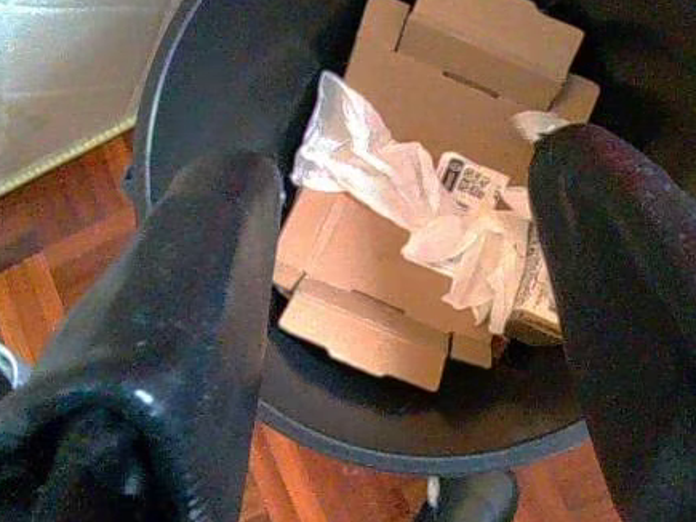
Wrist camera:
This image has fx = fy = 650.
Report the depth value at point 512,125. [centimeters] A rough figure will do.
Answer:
40
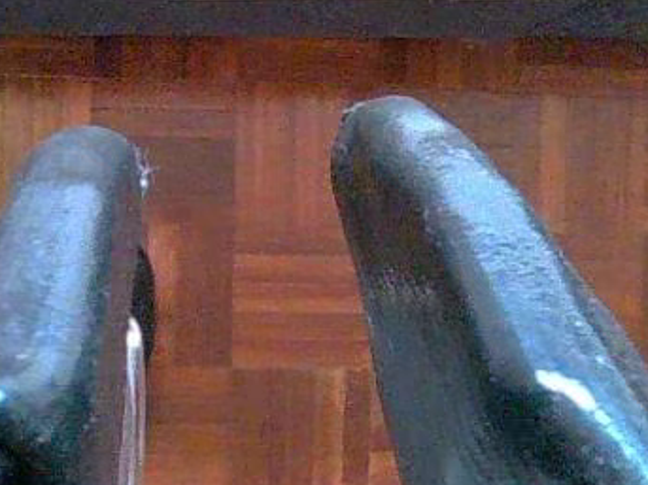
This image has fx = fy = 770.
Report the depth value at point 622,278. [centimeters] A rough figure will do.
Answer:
77
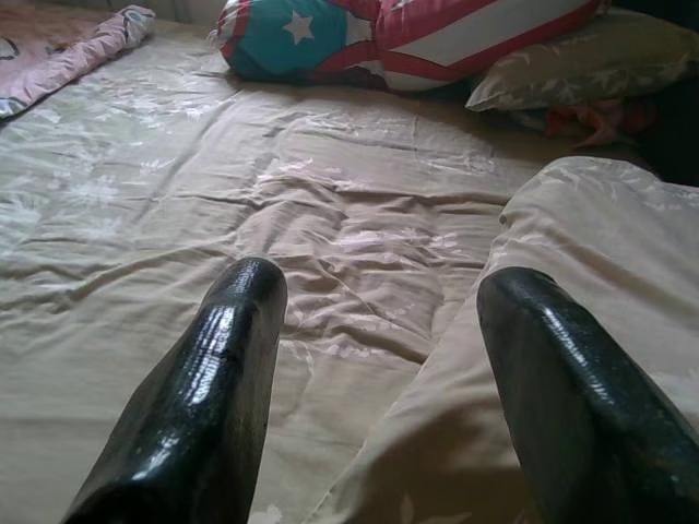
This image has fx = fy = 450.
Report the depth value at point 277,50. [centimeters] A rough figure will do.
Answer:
100
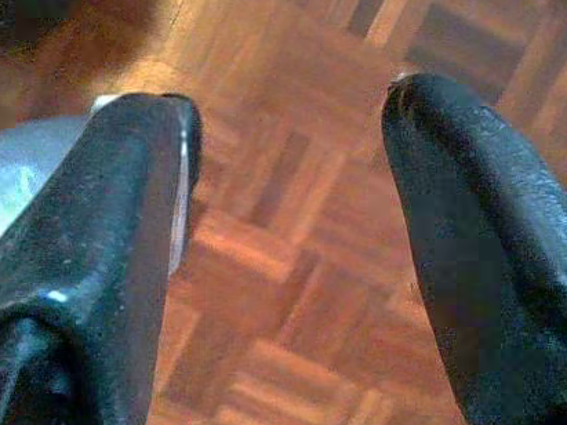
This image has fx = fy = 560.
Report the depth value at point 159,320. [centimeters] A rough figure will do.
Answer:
8
